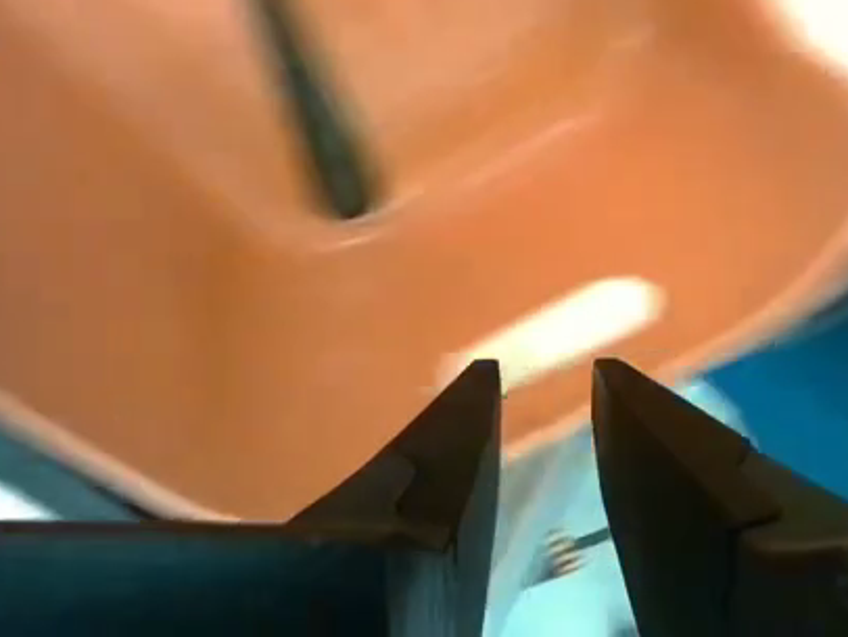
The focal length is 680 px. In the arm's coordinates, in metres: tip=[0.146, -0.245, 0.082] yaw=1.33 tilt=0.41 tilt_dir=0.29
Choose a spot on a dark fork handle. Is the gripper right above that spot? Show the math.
Dark fork handle: at (293, 74)
Spot straight below the gripper: (446, 127)
Error right in the picture: about -0.036 m
Error up in the picture: about 0.018 m
Picture right, in the arm's axes = (cos(yaw), sin(yaw)) = (cos(1.33), sin(1.33)) = (0.238, 0.971)
Picture up, in the arm's axes = (-sin(yaw), cos(yaw)) = (-0.971, 0.238)
Move = error right * picture right + error up * picture up = -0.036 * (0.238, 0.971) + 0.018 * (-0.971, 0.238) = (-0.026, -0.031) m
Goal = tip + move = (0.146, -0.245) + (-0.026, -0.031) = (0.120, -0.276) m
Distance to move = sqrt((-0.026)^2 + (-0.031)^2) = 0.040 m
Lined up (within 0.02 m)? 0.040 >= 0.02, so no
